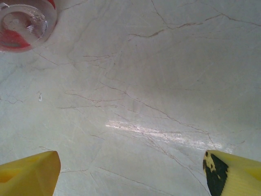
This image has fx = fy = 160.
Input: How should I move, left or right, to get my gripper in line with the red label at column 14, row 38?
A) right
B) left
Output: B
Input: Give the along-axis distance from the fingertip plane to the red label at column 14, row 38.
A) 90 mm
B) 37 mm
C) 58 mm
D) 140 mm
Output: A
